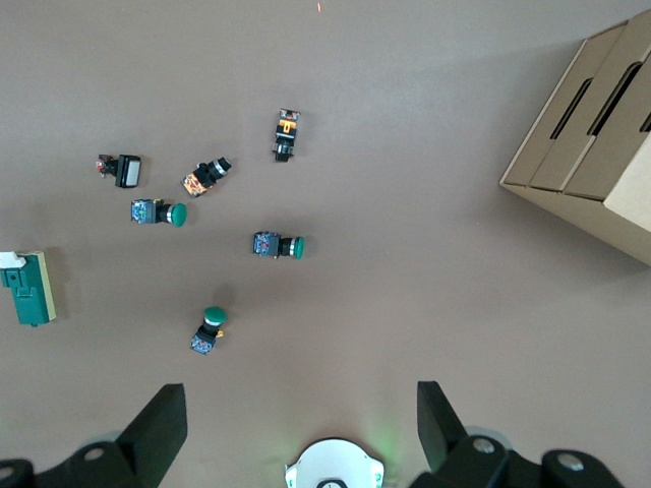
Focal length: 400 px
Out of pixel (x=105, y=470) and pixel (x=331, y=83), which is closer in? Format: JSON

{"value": "pixel (x=105, y=470)"}

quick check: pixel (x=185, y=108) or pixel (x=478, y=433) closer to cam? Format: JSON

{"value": "pixel (x=185, y=108)"}

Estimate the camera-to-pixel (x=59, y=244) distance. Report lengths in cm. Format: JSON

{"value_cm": 66.1}

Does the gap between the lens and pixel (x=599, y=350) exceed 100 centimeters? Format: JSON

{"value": false}

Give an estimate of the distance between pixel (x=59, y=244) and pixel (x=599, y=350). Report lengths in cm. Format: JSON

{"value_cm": 95.9}

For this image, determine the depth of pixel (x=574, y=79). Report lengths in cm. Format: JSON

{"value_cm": 55.4}

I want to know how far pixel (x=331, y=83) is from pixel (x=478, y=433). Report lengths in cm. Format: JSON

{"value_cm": 67.8}

